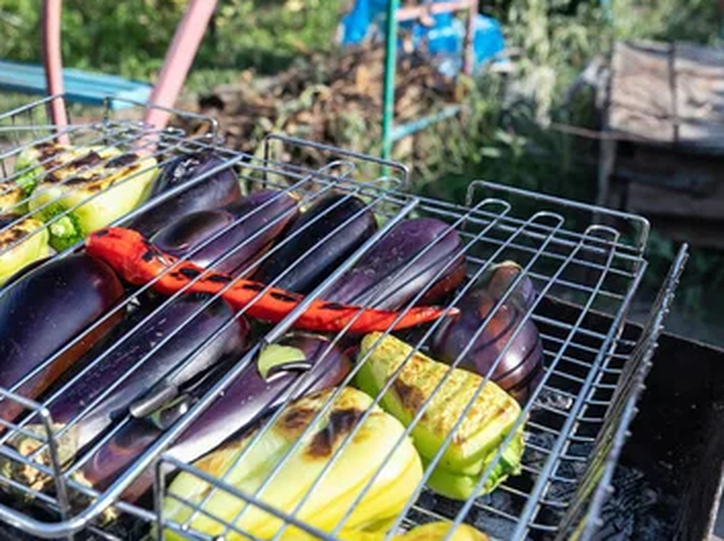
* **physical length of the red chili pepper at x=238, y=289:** 178 mm
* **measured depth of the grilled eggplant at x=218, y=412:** 457 mm
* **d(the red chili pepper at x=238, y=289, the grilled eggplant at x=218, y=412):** 73 mm
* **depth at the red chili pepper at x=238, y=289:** 507 mm
